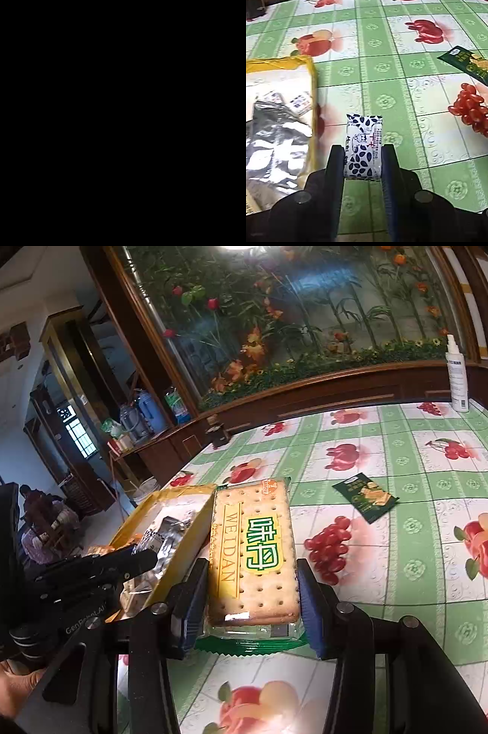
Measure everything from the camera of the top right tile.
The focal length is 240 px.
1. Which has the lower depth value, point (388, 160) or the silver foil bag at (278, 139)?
Point (388, 160)
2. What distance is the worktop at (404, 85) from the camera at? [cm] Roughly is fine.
31 cm
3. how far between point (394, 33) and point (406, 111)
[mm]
183 mm
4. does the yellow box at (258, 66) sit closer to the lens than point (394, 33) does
Yep
